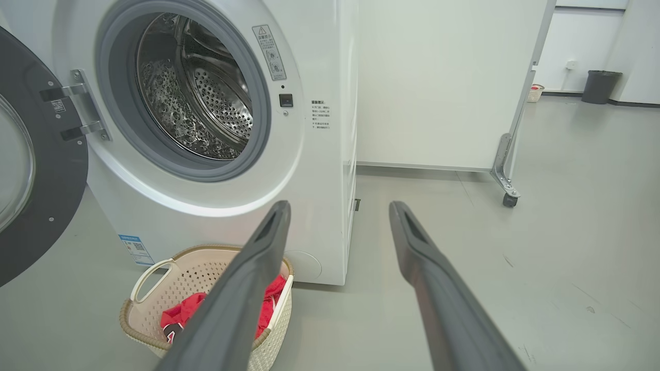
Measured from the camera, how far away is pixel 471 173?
3.703 feet

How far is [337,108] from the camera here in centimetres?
38.6

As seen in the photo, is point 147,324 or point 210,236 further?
point 210,236

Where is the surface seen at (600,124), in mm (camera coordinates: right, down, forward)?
(1944, -422, 1732)

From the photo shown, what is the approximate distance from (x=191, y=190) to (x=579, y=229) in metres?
1.132

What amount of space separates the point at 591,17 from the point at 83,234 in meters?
3.937

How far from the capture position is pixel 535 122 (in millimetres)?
1772

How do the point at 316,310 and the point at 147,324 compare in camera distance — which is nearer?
the point at 147,324

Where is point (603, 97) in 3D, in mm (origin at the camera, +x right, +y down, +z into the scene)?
(2567, -806, 2248)

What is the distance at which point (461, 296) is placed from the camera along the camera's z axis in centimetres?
6.5

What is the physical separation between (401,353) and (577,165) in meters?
1.323

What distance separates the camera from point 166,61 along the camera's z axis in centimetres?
67.8

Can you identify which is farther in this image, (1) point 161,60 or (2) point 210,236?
(1) point 161,60

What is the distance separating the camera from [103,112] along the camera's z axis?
46.4 cm

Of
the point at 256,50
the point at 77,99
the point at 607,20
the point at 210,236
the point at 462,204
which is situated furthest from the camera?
the point at 607,20

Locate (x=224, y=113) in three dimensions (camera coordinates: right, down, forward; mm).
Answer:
(-329, -221, 799)

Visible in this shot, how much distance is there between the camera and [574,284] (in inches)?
24.01

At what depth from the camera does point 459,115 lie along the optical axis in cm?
93.8

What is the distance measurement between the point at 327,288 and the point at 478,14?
921mm

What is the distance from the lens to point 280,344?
46.9 centimetres

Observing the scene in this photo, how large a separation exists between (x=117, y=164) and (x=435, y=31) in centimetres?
94.9

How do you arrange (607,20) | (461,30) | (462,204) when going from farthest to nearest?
1. (607,20)
2. (462,204)
3. (461,30)

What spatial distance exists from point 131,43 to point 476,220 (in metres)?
1.013
